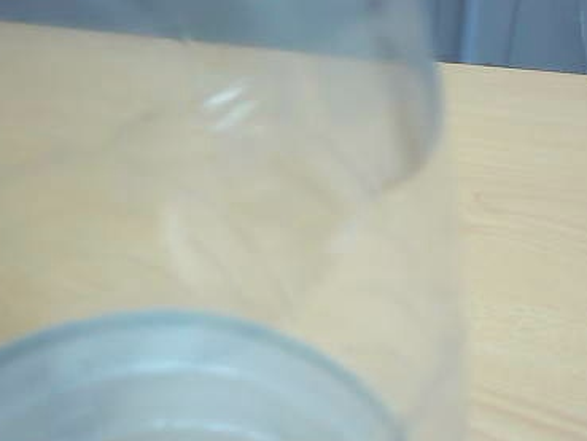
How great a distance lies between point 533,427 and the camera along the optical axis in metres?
0.24

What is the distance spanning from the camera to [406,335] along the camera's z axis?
28.9 centimetres

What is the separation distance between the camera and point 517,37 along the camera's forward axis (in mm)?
1626

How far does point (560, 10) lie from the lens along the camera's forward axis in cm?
156.2

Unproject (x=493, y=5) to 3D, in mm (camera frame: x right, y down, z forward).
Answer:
(420, -450, 1612)

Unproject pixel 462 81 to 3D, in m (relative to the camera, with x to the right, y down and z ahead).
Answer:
(0.115, -0.095, 0.519)

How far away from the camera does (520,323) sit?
290mm

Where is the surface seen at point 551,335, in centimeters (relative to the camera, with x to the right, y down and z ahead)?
(9.8, 4.4, 28.4)

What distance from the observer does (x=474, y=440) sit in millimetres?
239

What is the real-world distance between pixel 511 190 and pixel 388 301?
114mm

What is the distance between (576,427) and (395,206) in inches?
6.28

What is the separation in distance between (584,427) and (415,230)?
13.3 centimetres

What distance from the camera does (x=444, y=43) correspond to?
169.0cm

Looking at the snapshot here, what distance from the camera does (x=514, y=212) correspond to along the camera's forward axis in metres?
0.36

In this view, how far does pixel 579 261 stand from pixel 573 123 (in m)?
0.15

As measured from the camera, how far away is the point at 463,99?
0.49 m
